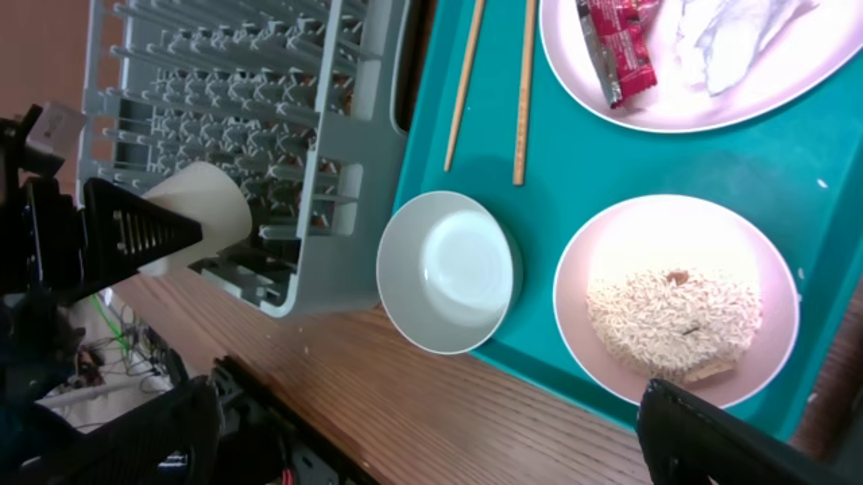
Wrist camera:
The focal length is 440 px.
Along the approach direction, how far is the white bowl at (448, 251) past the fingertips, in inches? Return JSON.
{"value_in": 10.2}
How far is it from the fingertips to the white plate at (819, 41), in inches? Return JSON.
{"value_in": 10.9}
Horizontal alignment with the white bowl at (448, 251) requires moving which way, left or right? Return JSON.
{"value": "right"}
